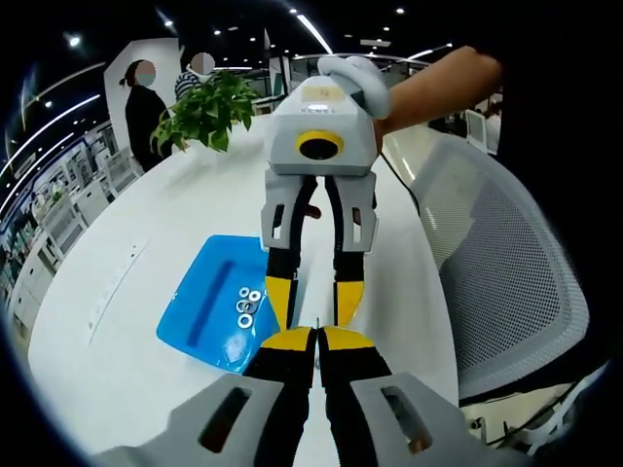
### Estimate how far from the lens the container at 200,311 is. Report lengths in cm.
22.9

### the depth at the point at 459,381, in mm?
148

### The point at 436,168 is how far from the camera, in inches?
14.5

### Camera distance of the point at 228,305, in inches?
9.6

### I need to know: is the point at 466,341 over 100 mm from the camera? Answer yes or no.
Yes.

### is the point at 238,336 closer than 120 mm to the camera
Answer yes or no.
No.

